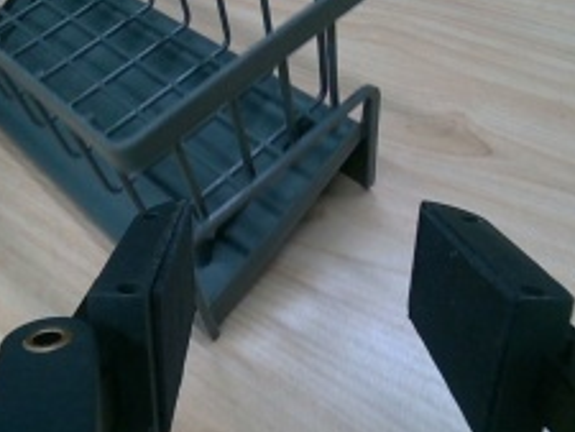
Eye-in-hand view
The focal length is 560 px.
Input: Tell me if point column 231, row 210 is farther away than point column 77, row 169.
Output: No.
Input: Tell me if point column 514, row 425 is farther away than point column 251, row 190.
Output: No.
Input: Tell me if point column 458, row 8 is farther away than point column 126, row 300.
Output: Yes.
